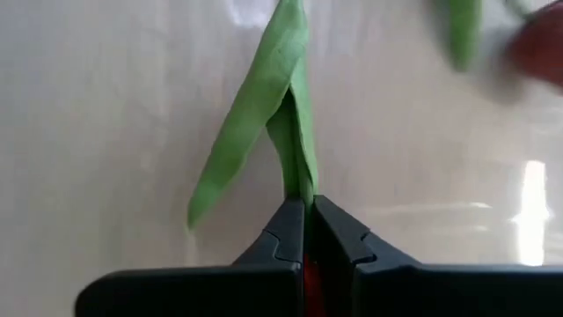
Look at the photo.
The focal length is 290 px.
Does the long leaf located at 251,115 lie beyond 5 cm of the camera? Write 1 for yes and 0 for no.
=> 1
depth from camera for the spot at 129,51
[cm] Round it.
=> 11
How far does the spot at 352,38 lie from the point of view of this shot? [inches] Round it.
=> 5
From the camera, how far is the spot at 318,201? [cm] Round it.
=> 10
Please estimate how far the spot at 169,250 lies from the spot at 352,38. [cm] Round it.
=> 12
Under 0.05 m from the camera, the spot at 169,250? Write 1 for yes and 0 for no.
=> 0
